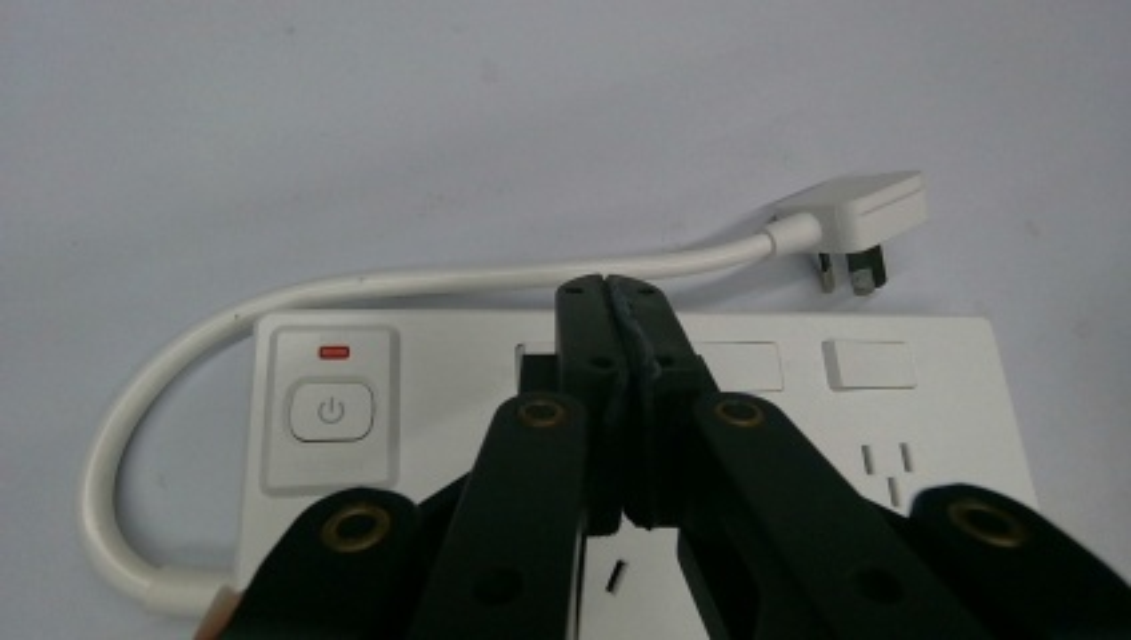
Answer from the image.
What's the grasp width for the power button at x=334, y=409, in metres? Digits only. 0.018
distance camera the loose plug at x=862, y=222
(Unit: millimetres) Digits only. 169
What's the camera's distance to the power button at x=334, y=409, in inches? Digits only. 5.2
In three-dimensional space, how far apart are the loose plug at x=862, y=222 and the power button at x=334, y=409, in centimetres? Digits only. 15.3
